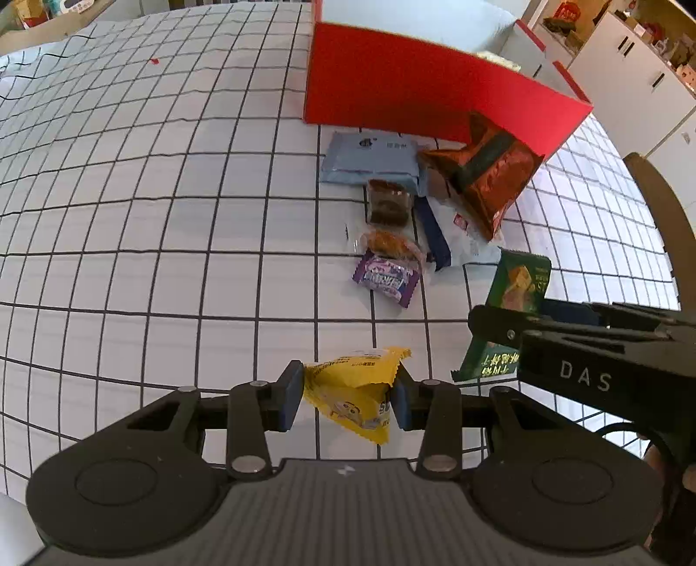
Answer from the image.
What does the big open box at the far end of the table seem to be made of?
Cardboard
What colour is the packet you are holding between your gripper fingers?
The packet in my gripper is yellow.
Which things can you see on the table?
An open box, several snack packets and a grid-patterned tablecloth
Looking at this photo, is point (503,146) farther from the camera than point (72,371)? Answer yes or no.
Yes
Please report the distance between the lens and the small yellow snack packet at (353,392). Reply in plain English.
It's 12.8 centimeters away.
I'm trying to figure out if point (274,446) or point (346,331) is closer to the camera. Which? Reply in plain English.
Point (274,446) is closer.
